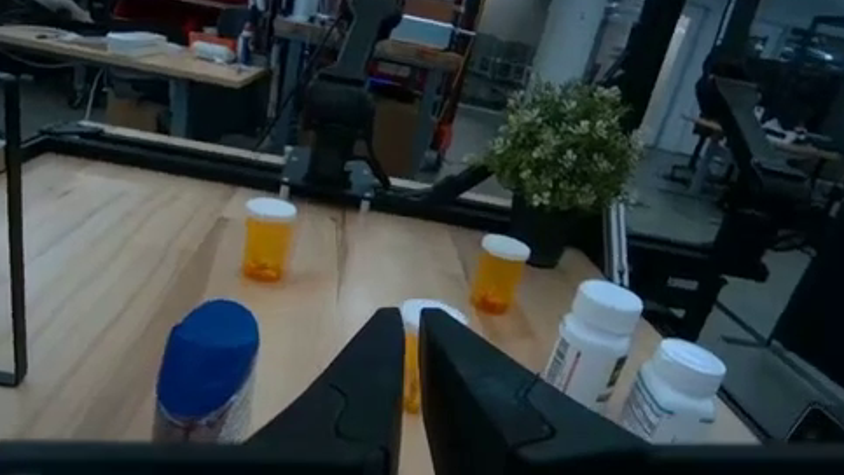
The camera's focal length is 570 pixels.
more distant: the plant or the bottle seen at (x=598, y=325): The plant
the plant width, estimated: 6 in
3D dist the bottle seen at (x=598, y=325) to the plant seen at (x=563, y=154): 10 in
